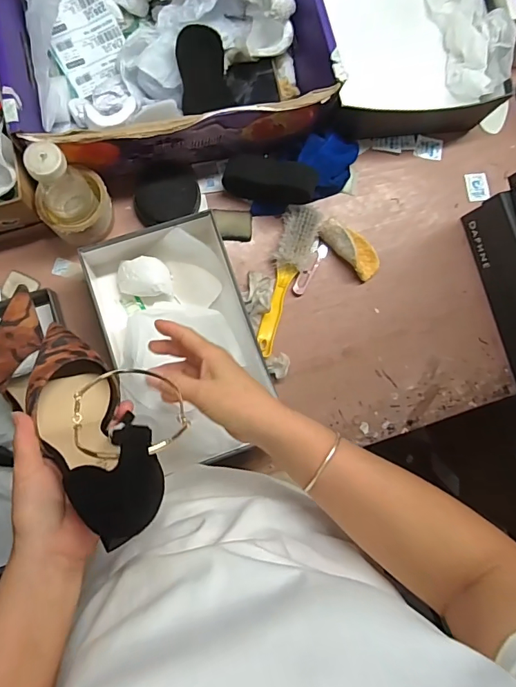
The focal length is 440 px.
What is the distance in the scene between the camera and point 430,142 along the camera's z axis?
2.265 feet

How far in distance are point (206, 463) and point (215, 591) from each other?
0.780 feet

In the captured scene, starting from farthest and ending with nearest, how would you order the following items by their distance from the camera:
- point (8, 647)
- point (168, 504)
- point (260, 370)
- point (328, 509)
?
1. point (260, 370)
2. point (168, 504)
3. point (328, 509)
4. point (8, 647)

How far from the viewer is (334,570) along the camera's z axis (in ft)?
1.31

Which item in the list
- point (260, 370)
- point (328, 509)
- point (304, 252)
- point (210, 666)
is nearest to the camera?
point (210, 666)

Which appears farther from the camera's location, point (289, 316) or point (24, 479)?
point (289, 316)

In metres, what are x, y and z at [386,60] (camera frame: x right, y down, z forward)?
(0.207, -0.460, 0.692)

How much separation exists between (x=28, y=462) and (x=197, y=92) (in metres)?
0.49

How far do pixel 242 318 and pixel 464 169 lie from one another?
44.7 centimetres

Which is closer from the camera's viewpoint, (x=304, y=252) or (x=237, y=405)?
(x=237, y=405)

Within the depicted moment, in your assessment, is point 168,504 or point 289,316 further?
point 289,316

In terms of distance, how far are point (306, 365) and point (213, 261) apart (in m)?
0.20

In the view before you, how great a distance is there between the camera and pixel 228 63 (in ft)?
1.99

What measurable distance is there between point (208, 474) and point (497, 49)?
0.69 meters

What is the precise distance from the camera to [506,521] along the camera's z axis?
1138 millimetres

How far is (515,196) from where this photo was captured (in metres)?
0.59

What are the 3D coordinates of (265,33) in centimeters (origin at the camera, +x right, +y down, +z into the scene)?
(1.1, -44.6, 59.6)

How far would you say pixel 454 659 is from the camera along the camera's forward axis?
242 millimetres

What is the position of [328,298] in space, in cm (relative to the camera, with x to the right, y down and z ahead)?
(10.2, -7.0, 66.2)

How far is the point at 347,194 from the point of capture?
0.67 meters

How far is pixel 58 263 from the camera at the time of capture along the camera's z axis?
1.977 feet

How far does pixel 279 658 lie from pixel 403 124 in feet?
2.26

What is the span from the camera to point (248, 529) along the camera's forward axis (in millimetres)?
400
